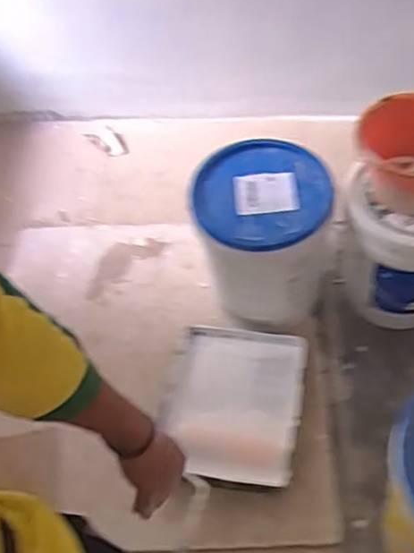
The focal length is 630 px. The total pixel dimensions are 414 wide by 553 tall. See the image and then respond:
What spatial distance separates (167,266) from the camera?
5.667 ft

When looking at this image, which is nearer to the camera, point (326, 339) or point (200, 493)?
point (200, 493)

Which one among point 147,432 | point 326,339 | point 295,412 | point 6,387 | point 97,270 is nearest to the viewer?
point 6,387

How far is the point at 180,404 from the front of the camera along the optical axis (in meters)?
1.433

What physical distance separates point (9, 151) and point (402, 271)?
1403 mm

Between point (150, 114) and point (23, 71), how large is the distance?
42.8 centimetres

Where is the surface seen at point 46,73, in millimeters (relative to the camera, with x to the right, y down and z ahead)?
(-527, -669, 2079)

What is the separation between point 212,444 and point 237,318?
12.71 inches

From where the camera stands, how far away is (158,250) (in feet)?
5.874

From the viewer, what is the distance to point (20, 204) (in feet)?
6.404

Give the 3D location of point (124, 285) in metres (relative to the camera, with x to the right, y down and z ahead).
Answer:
(-0.218, 0.022, 1.724)

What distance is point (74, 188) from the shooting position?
197.5 centimetres

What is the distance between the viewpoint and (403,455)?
1.024 m

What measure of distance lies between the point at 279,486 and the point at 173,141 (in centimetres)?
116.3

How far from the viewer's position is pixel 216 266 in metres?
1.397

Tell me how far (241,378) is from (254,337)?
107 mm

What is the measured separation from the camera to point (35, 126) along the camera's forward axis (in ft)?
7.216

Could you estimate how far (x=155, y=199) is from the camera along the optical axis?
188.9 cm

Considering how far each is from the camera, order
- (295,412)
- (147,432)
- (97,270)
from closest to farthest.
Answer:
(147,432)
(295,412)
(97,270)

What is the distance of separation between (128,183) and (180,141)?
8.71 inches

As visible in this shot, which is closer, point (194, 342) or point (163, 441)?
point (163, 441)

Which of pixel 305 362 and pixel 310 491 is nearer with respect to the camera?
pixel 310 491

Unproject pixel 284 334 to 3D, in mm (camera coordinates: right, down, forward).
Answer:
(188, 136, 1504)
